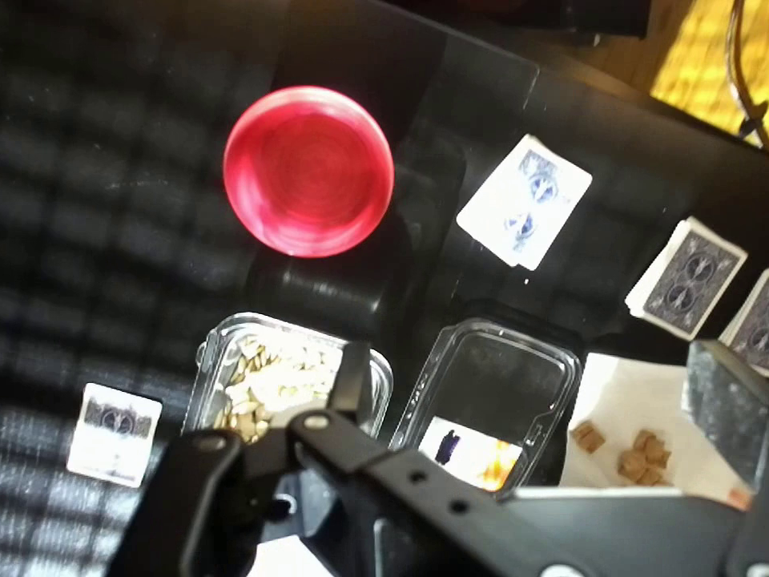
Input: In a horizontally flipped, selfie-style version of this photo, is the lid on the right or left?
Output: left
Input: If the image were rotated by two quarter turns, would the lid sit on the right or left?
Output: left
